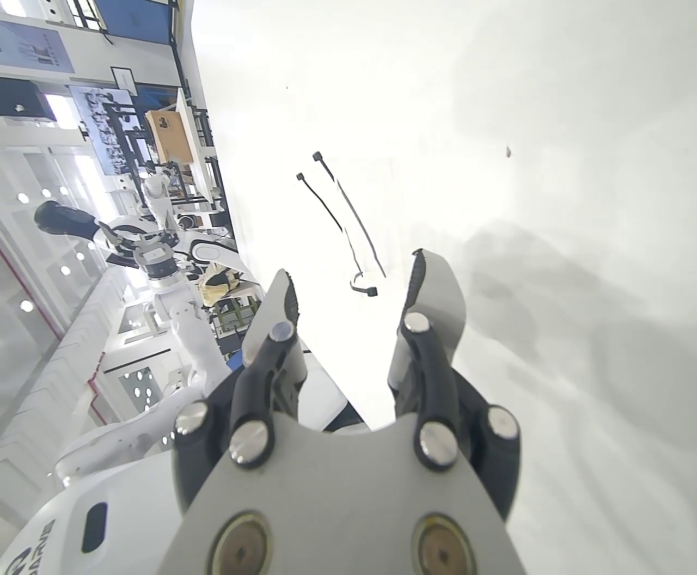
Operator: How long would a straight line from the spot at pixel (x=599, y=45) to the spot at pixel (x=614, y=490) be (centimeters)? Tell me briefly.
Robot: Estimated: 15.6 centimeters.
Operator: Report the point-to-point distance between the spot at pixel (x=622, y=92) and the spot at pixel (x=81, y=68). (Unit: centimeters) Tell me briefly.
Robot: About 540.2 centimeters, straight-line.
Operator: Is the spot at pixel (x=81, y=68) nearer the camera than the spot at pixel (x=384, y=88), or is it the reverse? Tell me briefly.
Robot: The spot at pixel (x=384, y=88) is in front.
Operator: Camera-to-spot at pixel (x=288, y=47) range (centimeters)? Tell me briefly.
Robot: I'd say 20.4 centimeters.
Operator: Find the distance between the spot at pixel (x=599, y=45) and the camera. (Unit: centimeters) Tell me briefly.
Robot: Around 6.9 centimeters.
Operator: Range to the spot at pixel (x=622, y=92) (centimeters)? Tell me briefly.
Robot: Roughly 6.8 centimeters from the viewpoint.
Operator: For this image, determine the depth of the spot at pixel (x=614, y=490). (Unit: centimeters) Tell me briefly.
Robot: The camera is 9.4 centimeters from the spot at pixel (x=614, y=490).
Operator: What's the camera depth reading for the spot at pixel (x=555, y=117) (centimeters)? Tell me briefly.
Robot: Around 8.1 centimeters.
